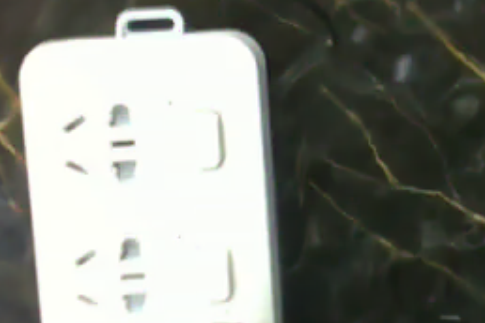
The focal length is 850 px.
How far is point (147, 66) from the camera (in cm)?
26.0
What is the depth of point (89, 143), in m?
0.262
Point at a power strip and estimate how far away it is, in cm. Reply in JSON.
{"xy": [147, 134], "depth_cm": 26.2}
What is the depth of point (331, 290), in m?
0.297
